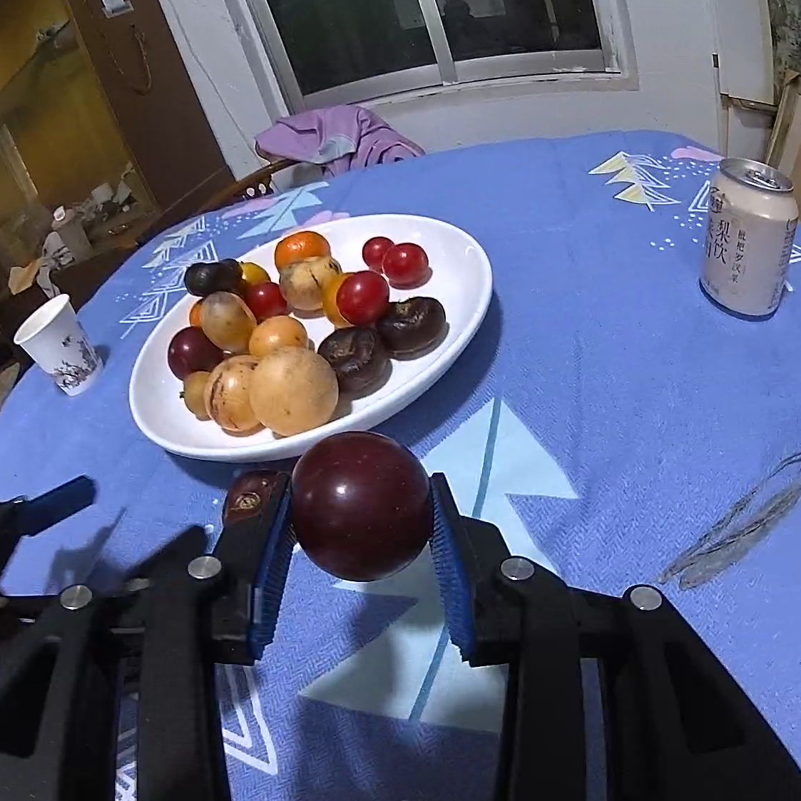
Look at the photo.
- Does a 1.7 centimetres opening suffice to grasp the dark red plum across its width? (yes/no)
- No
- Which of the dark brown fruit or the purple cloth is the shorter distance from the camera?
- The dark brown fruit
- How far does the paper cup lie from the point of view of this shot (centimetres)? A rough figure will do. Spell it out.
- Thirty-five centimetres
